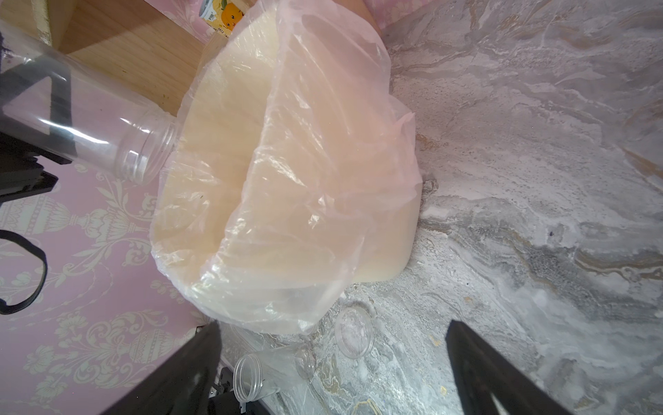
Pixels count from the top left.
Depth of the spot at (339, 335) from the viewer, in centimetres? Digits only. 37.5
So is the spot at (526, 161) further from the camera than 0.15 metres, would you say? Yep.
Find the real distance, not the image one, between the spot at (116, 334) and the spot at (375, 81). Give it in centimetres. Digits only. 79.9
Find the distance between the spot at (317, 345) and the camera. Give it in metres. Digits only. 0.399
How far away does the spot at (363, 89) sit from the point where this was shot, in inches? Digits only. 6.6
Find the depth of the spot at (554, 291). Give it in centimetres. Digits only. 22.8
